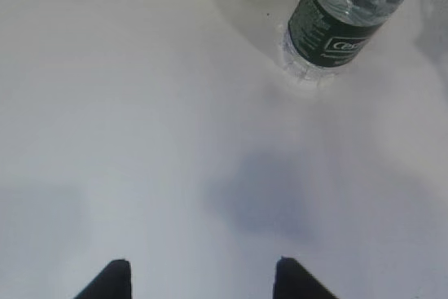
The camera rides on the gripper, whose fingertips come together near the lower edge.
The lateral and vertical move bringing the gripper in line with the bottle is 3.4 inches to the right and 2.7 inches up.
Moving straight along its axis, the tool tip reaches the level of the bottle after 7.5 inches.
